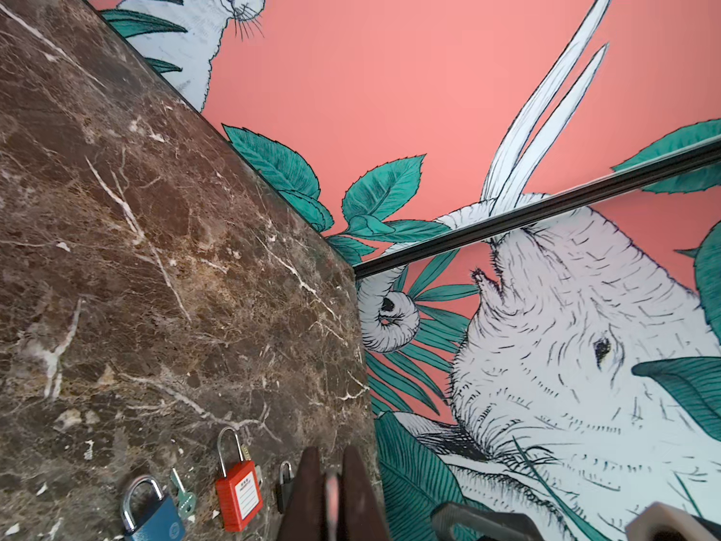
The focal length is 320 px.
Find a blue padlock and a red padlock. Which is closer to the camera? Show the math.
Blue padlock: pixel (152, 537), depth: about 24.4 cm
Red padlock: pixel (238, 487), depth: about 31.8 cm
Depths: 24.4 < 31.8
Closer to the camera: blue padlock
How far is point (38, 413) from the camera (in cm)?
21.4
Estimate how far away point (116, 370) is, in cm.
26.6
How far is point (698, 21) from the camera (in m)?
0.470
